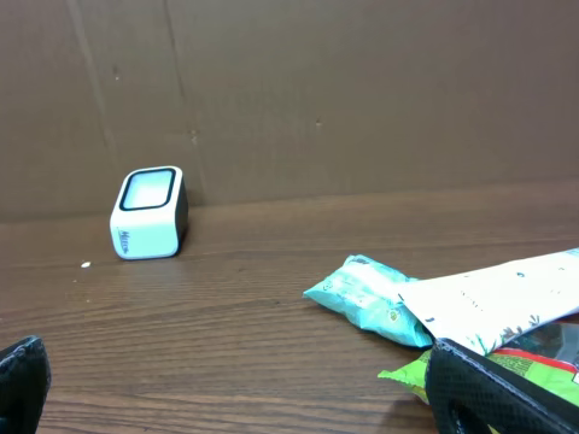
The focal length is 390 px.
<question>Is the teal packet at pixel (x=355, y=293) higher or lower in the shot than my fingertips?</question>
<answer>higher</answer>
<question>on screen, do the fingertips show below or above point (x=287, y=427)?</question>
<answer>above</answer>
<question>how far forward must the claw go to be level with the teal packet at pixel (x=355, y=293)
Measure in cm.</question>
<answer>21.8</answer>
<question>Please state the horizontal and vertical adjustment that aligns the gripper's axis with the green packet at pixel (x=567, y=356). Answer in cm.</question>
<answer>right: 22.0, down: 12.1</answer>
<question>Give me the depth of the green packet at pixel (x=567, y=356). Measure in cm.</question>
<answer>25.7</answer>
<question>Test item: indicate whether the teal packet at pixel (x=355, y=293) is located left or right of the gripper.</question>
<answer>right</answer>
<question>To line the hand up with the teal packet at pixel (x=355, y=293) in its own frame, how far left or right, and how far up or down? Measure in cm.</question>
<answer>right: 10.6, down: 13.8</answer>
